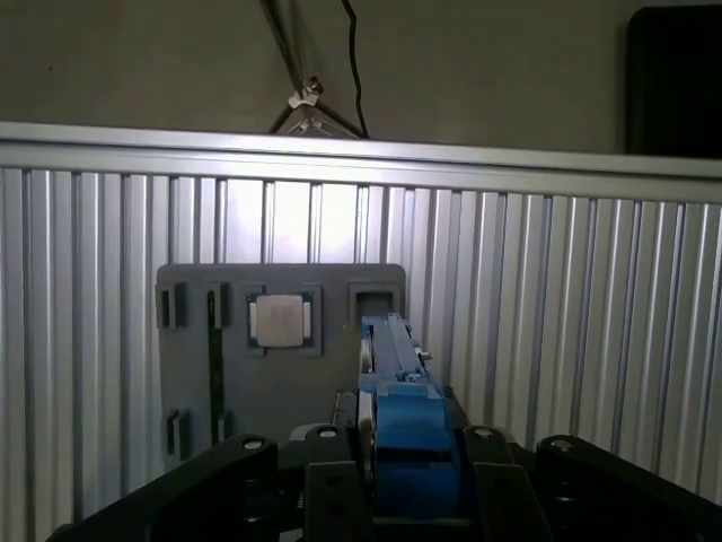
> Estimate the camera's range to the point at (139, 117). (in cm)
Approximately 112.8 centimetres
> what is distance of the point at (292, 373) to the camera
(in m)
Approximately 0.378 metres
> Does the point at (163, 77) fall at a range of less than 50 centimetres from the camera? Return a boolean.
False
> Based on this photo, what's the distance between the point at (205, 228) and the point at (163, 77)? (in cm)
Approximately 95.6 centimetres
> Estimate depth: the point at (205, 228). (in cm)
Approximately 37.3 centimetres
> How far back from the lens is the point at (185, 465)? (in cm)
Approximately 9.9 centimetres
